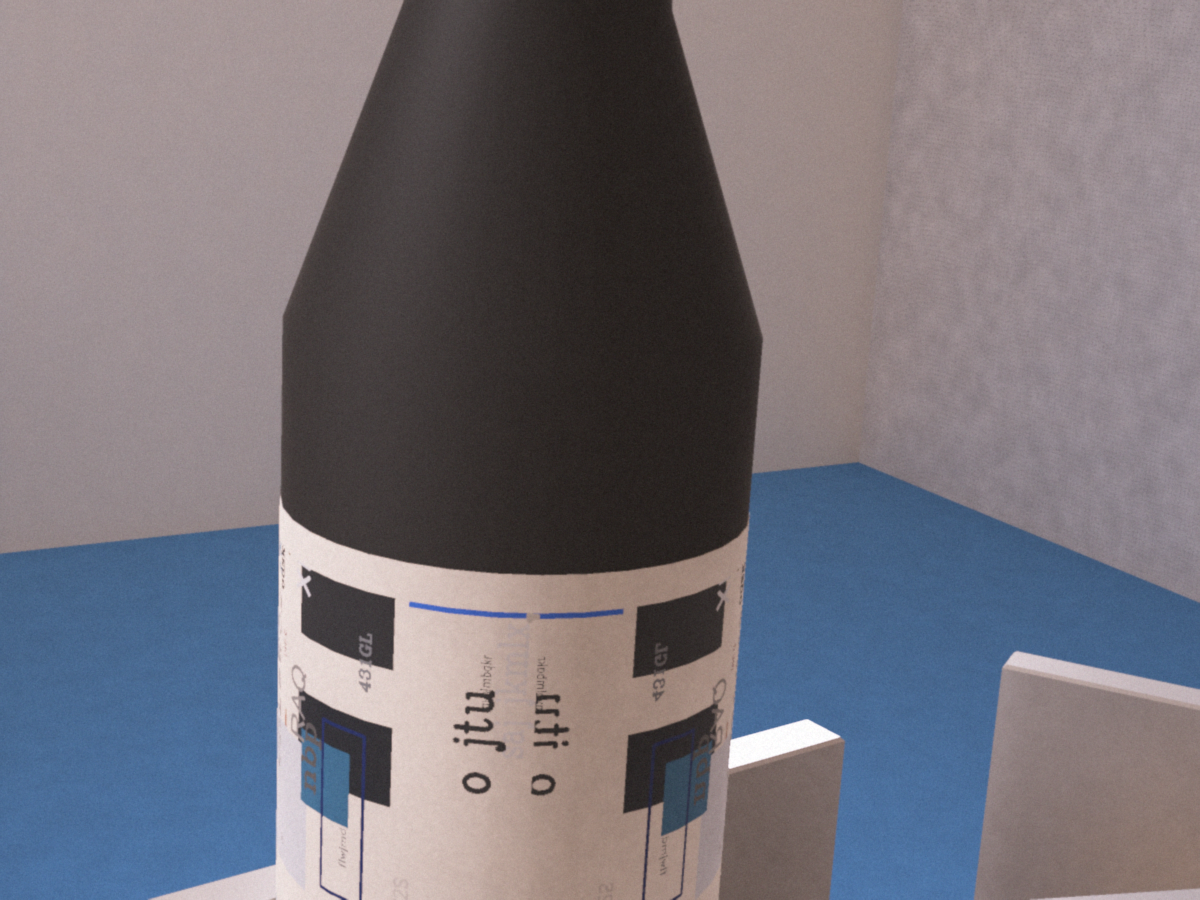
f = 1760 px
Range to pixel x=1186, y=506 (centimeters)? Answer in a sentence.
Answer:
Pixel x=1186, y=506 lies at roughly 375 centimeters from the camera.
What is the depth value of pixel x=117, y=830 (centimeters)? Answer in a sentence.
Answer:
Measured from the camera, pixel x=117, y=830 is 250 centimeters away.
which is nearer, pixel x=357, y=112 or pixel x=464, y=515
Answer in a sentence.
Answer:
Of pixel x=464, y=515 and pixel x=357, y=112, the one nearer the lens is pixel x=464, y=515.
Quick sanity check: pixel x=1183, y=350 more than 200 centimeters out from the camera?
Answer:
yes
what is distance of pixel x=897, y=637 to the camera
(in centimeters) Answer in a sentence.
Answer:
Pixel x=897, y=637 lies at roughly 344 centimeters from the camera.
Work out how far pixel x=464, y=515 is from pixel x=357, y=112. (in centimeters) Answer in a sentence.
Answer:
Going straight from pixel x=464, y=515 to pixel x=357, y=112 covers 368 centimeters.
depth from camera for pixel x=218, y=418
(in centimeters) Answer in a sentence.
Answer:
In this image, the depth of pixel x=218, y=418 is roughly 378 centimeters.
